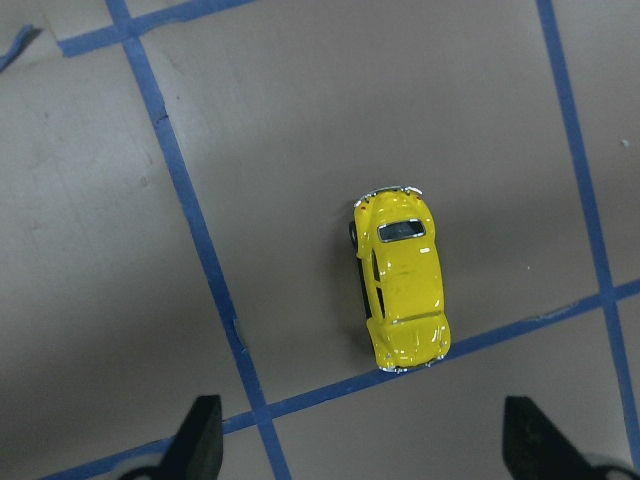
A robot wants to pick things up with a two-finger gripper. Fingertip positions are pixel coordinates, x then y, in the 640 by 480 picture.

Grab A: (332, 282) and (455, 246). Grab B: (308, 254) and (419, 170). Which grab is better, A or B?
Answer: A

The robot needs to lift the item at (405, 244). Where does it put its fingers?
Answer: [[346, 289], [445, 269]]

